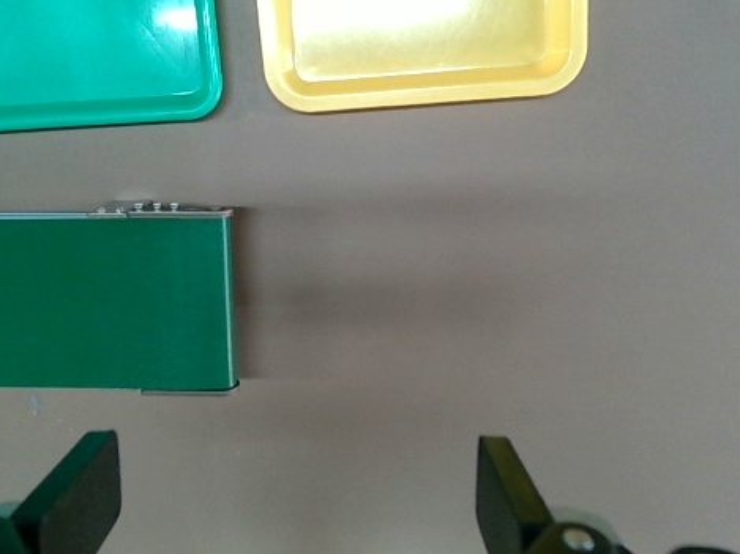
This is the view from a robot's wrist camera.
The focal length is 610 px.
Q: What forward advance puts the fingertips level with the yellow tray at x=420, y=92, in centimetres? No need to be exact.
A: 36 cm
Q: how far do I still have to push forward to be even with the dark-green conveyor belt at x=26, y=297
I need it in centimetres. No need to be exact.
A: 34 cm
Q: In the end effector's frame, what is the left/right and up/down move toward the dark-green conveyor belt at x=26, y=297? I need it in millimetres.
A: left: 250 mm, then down: 37 mm
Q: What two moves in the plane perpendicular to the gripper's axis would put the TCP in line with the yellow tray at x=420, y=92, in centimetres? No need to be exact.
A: right: 8 cm, then up: 13 cm
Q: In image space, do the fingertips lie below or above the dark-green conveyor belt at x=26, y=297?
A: below
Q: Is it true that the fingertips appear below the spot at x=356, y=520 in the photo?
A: no
